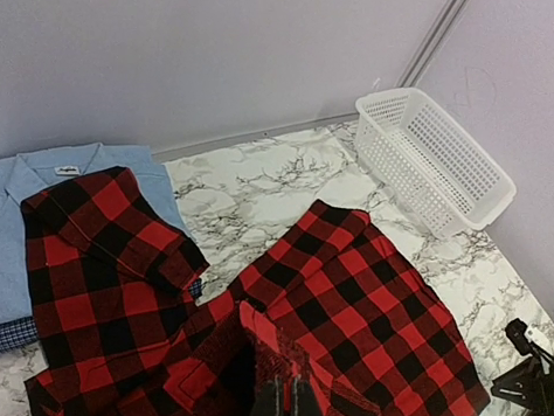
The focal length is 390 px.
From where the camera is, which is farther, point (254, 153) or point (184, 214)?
point (254, 153)

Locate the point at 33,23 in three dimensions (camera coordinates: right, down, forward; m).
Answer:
(-0.277, -0.204, 0.353)

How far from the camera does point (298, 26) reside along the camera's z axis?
0.588m

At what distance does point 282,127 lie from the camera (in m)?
0.792

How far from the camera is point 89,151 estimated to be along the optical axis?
497 mm

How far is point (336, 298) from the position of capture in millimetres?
582

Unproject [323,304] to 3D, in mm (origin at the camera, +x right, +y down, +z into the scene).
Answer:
(68, 143, 570)

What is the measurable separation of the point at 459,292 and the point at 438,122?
0.408m

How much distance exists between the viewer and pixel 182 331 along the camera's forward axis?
44.1 cm

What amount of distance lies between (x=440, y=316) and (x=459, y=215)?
0.176 metres

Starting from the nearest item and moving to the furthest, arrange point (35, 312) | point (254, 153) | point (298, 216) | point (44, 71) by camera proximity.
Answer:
point (35, 312)
point (44, 71)
point (298, 216)
point (254, 153)

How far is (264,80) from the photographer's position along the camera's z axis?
655mm

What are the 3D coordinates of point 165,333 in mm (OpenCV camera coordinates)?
(-130, 146, 432)

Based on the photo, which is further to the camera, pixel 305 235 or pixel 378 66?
pixel 378 66

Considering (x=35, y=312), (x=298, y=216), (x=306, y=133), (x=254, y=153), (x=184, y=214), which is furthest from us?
(x=306, y=133)

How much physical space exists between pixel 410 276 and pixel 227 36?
0.489 meters

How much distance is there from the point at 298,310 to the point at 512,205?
577 millimetres

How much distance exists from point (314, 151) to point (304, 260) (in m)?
0.269

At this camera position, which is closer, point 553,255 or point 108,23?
point 108,23

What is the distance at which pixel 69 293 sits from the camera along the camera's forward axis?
1.247ft

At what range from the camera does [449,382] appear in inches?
21.05

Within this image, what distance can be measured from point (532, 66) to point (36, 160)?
904 millimetres

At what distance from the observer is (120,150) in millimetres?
539
